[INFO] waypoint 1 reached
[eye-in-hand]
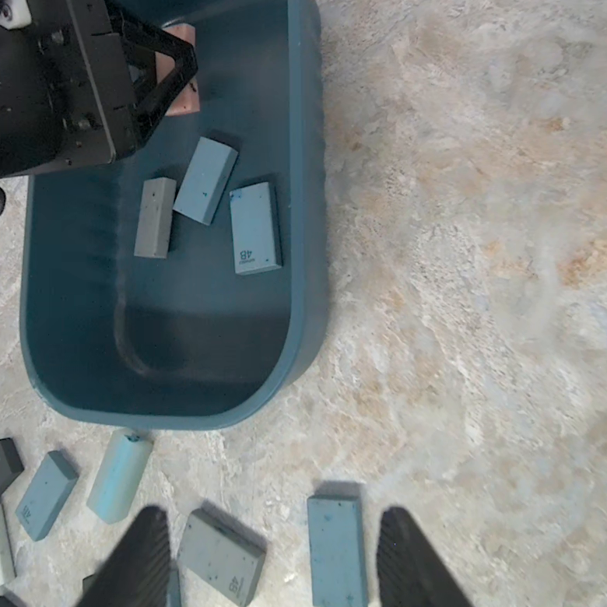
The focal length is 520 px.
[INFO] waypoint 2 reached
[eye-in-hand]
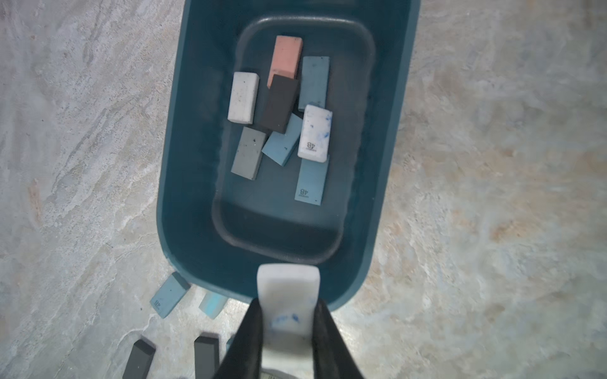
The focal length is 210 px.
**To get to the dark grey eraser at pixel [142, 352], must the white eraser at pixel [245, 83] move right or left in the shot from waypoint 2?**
left

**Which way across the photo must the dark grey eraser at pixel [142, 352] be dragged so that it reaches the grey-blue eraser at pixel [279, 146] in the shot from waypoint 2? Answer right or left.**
right

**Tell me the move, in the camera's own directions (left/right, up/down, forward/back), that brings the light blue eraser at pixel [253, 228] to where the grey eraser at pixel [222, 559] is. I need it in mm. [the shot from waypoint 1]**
left: 15 mm; down: 157 mm; back: 19 mm

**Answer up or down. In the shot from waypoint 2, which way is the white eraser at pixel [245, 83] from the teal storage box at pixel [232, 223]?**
up

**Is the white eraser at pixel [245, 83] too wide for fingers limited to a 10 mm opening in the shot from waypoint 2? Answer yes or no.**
yes

